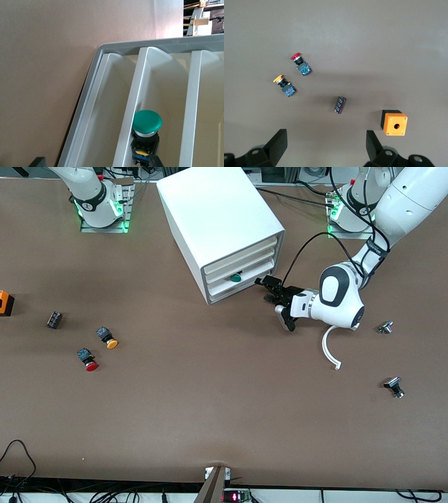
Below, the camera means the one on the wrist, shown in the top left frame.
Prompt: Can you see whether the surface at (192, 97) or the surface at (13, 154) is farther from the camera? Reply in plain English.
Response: It's the surface at (192, 97).

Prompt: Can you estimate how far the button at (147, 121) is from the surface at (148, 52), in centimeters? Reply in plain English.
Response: Straight line: 10.1 cm.

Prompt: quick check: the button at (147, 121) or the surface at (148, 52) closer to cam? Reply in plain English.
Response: Looks like the button at (147, 121).

